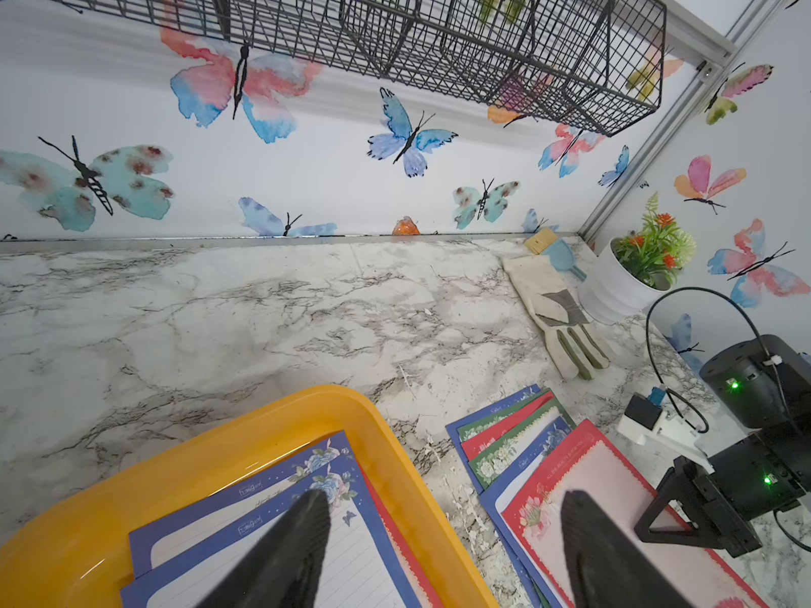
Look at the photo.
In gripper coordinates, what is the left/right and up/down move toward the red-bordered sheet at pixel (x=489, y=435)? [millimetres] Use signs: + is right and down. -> [60, 235]
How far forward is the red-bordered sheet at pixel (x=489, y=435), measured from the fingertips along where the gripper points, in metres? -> 0.250
